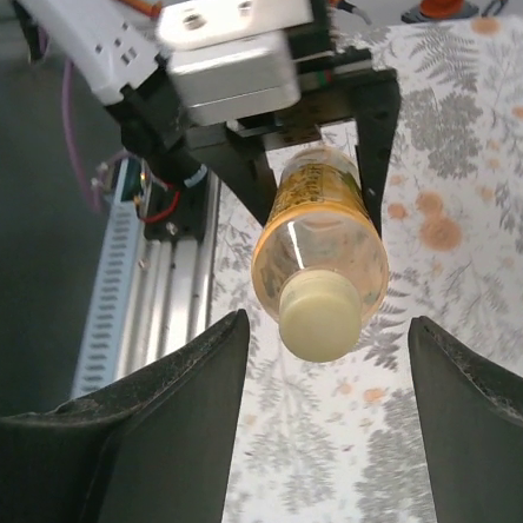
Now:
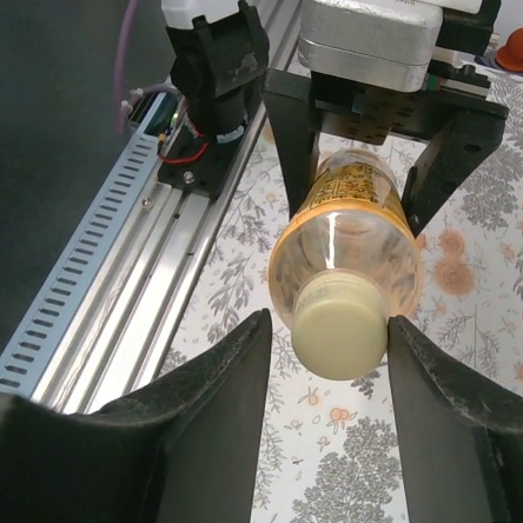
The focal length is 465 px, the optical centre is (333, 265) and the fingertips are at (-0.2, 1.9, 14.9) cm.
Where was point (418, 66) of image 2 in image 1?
[287, 83]
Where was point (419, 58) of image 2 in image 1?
[284, 77]
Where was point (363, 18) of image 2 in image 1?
[222, 69]
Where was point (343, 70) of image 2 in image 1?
[231, 113]
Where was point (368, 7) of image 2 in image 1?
[222, 60]
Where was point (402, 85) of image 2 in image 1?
[284, 103]
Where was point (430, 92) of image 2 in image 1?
[324, 86]
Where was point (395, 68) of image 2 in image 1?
[271, 93]
